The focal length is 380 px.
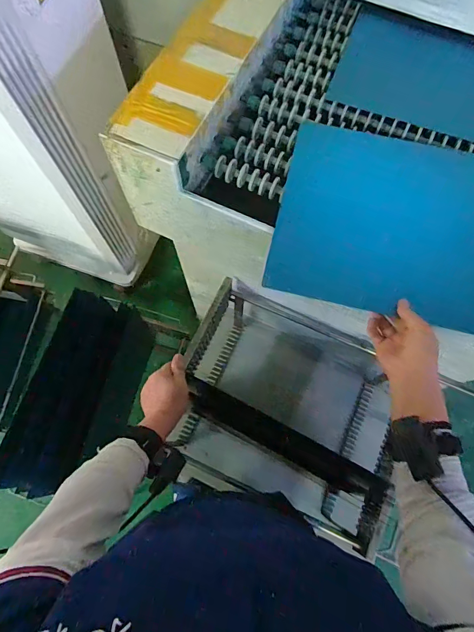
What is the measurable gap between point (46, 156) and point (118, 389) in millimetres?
691

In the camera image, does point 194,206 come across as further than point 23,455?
No

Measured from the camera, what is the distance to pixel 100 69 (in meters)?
0.98

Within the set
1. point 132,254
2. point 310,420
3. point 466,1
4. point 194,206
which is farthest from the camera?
point 132,254

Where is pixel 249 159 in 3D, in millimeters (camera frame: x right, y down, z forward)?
(24, -291, 704)

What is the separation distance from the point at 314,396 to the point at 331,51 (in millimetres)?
831

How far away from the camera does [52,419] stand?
3.815 feet

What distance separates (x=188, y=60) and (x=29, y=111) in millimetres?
396

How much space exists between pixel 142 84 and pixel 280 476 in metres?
0.91

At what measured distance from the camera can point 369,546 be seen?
28.23 inches

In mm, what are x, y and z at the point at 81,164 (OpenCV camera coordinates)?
(-427, -416, 1042)

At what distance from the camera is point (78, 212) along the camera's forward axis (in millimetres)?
1177

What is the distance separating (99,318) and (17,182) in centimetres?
77.5

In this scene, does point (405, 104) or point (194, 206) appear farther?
point (405, 104)

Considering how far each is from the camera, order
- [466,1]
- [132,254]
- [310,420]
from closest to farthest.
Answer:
[466,1] < [310,420] < [132,254]

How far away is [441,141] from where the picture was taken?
716mm

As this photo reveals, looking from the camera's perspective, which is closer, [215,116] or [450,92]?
[215,116]

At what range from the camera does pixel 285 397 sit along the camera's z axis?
1.08 meters

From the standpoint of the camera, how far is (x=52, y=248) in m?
1.56

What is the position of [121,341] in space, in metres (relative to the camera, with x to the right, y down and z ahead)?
(-0.372, 0.081, 1.218)

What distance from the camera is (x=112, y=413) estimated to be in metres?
1.19

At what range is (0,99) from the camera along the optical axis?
30.32 inches

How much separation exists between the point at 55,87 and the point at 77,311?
0.65m
